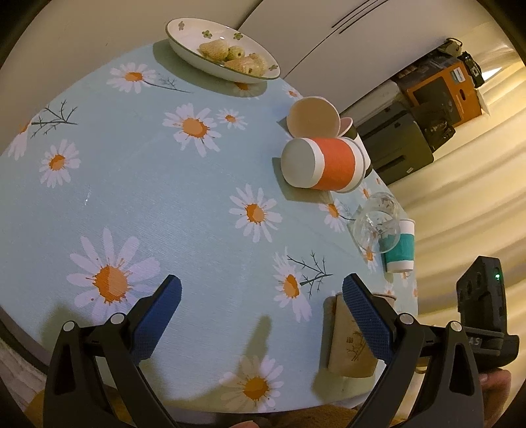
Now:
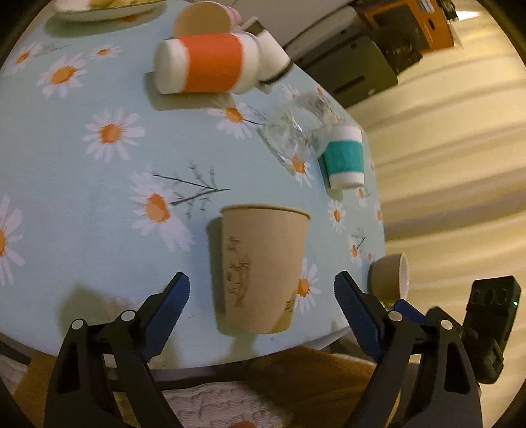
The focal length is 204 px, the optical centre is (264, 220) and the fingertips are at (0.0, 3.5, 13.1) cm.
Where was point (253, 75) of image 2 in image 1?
[357, 181]
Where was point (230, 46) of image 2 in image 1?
[347, 155]
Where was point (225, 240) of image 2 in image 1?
[342, 318]
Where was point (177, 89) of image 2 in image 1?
[307, 186]
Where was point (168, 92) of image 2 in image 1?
[300, 186]
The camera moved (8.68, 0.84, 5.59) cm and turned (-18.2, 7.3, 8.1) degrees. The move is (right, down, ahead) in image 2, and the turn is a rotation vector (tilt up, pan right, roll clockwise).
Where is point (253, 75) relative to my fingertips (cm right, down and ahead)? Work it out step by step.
Match in image 1: (357, 181)
Lens distortion: too large to triangulate
Depth by eye ≈ 16.6 cm
Right of the camera ≈ -1.1 cm
Down from the camera ≈ -14.4 cm
From the fingertips = (right, down, depth) - fingertips = (-1.1, -14.4, 16.6) - (0.0, 3.5, 13.1) = (-1.1, -17.9, 3.5) cm
Between the fingers? no
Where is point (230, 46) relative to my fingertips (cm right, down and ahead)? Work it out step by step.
Match in image 1: (347, 155)
Lens distortion: too large to triangulate
Depth by eye ≈ 13.3 cm
Right of the camera ≈ -3.1 cm
Down from the camera ≈ -15.8 cm
From the fingertips = (right, down, depth) - fingertips = (-3.1, -15.8, 13.3) - (0.0, 3.5, 13.1) = (-3.1, -19.3, 0.2) cm
Between the fingers? no
